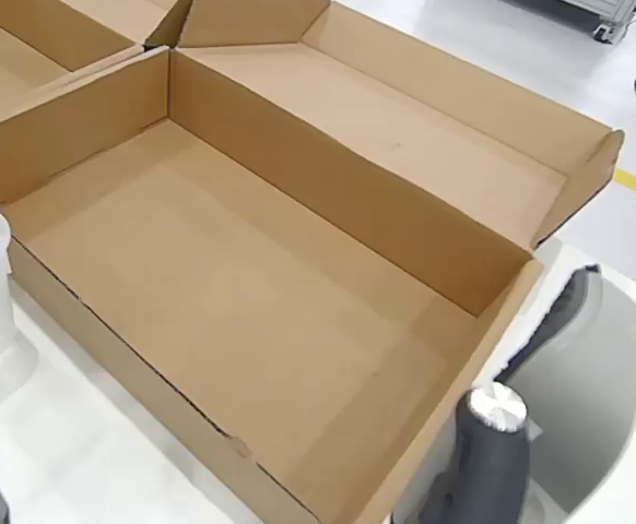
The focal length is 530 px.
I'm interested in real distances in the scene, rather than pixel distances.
the spot at (509, 271) distance from the spot at (315, 103) - 19.7 centimetres.
the spot at (509, 271) distance from viewpoint - 35.5 centimetres.
the spot at (81, 187) range from camera - 38.2 centimetres.
less depth (the spot at (557, 216) vs the spot at (16, 55)) - The spot at (557, 216).
spatial distance the spot at (103, 462) to the spot at (557, 216) - 32.8 centimetres.
viewer distance to the spot at (103, 462) - 26.4 centimetres.
camera depth of the spot at (315, 103) - 42.7 centimetres.
the spot at (334, 166) distance to camera - 39.2 centimetres.
